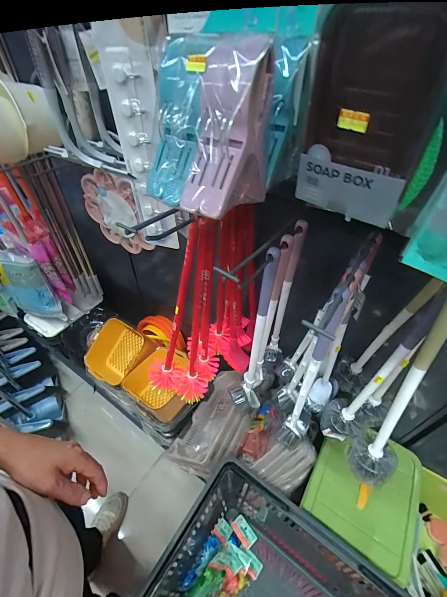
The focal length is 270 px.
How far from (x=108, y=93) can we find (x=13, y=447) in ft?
1.934

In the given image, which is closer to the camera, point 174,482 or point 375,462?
point 375,462

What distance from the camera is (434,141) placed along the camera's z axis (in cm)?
27.2

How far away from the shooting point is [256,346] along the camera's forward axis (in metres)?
0.622

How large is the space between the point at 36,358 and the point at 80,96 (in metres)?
1.344

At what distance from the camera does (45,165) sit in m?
0.724

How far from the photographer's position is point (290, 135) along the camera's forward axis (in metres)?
0.315

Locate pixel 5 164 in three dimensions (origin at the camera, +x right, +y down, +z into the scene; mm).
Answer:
(-552, -338, 689)

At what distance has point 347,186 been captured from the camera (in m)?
0.240

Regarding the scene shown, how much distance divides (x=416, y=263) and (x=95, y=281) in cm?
116.8

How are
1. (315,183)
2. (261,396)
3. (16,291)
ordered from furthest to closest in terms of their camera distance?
1. (16,291)
2. (261,396)
3. (315,183)

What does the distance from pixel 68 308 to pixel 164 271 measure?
1.902 ft

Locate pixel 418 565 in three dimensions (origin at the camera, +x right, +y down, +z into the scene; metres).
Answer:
(0.609, 0.832, 0.852)

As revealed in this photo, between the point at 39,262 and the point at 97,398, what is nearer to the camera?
the point at 39,262

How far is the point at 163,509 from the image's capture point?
1283 millimetres

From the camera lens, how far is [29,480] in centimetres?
35.8

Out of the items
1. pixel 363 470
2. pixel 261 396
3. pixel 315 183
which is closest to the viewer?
pixel 315 183

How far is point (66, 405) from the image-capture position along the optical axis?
1.507 meters

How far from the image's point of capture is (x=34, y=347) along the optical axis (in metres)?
1.482

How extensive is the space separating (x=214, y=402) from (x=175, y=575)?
0.554 meters

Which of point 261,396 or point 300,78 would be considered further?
point 261,396

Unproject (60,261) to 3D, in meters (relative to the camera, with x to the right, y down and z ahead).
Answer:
(-0.675, -0.154, 1.131)

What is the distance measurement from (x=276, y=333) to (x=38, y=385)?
4.125ft
